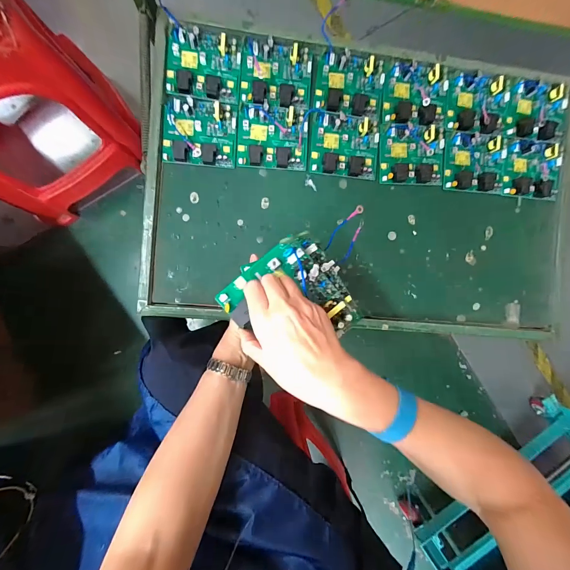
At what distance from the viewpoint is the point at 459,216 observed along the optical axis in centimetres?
60.4

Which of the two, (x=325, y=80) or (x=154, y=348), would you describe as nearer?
(x=154, y=348)

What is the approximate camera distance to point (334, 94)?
567 mm

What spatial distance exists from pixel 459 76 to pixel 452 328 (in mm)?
504

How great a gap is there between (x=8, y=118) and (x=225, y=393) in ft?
3.407

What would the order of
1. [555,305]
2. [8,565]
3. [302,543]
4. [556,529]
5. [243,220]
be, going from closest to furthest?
[556,529] → [302,543] → [243,220] → [555,305] → [8,565]

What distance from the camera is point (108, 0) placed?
1.103 m

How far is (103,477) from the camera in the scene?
49.7cm

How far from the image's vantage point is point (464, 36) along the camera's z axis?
31.91 inches

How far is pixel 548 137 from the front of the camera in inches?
24.09

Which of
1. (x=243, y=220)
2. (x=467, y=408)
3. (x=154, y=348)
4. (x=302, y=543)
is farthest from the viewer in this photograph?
(x=467, y=408)

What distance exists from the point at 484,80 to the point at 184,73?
0.574 metres

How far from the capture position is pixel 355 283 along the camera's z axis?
58.8 cm

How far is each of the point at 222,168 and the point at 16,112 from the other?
2.457 feet

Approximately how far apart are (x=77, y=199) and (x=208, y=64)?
1.630 feet

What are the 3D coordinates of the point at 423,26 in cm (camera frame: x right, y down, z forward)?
(40.9, -76.5, 87.5)

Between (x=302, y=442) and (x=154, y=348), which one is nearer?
(x=154, y=348)

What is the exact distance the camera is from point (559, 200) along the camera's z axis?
0.628m

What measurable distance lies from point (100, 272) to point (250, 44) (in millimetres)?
725

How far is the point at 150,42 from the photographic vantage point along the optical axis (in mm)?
533

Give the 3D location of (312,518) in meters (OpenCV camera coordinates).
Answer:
(0.031, 0.268, 0.338)

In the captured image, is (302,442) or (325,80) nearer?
(325,80)

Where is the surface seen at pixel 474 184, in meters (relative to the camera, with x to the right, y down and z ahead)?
(0.385, -0.204, 0.600)
